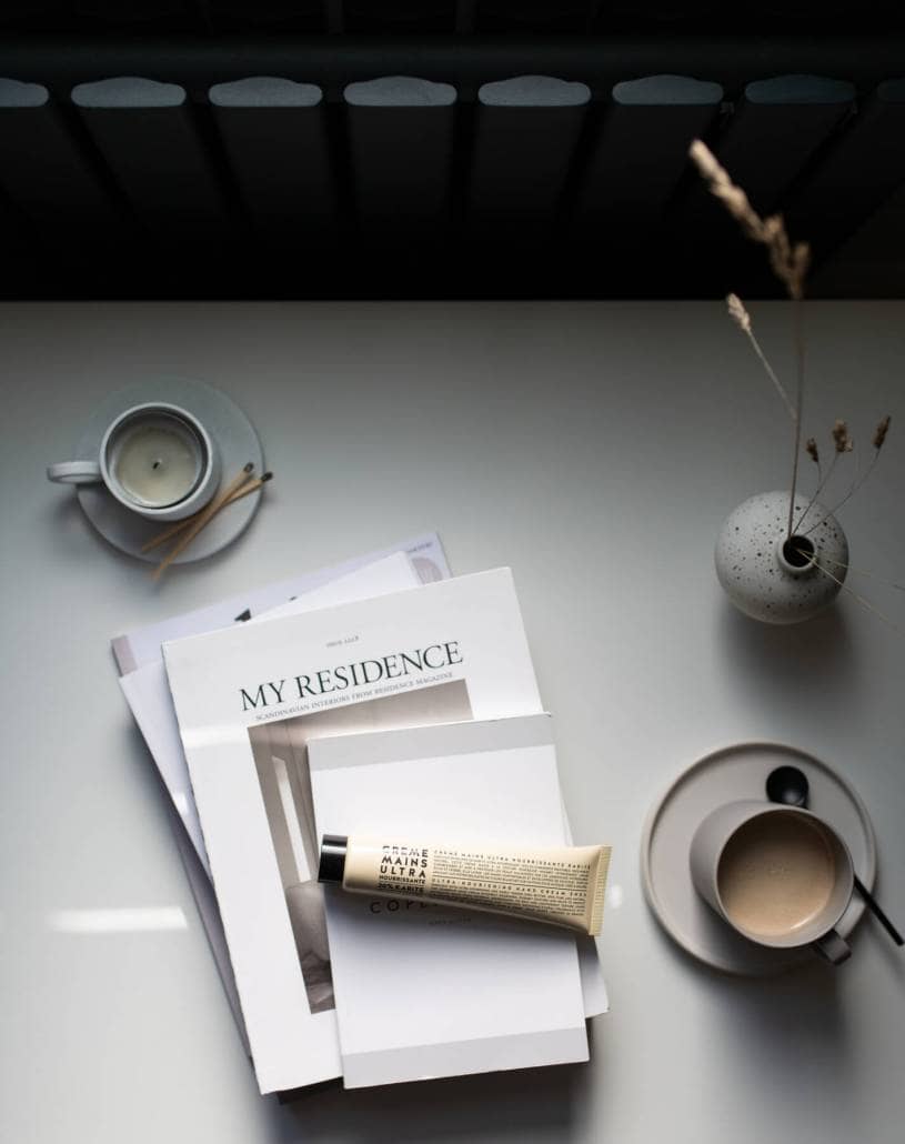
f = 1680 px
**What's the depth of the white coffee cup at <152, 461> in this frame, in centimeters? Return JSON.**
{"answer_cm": 110.2}

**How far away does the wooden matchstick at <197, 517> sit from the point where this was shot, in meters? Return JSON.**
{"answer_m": 1.113}

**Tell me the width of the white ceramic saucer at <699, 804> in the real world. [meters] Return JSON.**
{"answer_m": 0.150}

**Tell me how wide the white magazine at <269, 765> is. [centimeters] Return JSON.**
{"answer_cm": 23.2}

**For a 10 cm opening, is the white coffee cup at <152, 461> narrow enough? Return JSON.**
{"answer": true}

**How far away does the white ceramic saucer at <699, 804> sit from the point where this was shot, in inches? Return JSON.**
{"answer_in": 43.5}

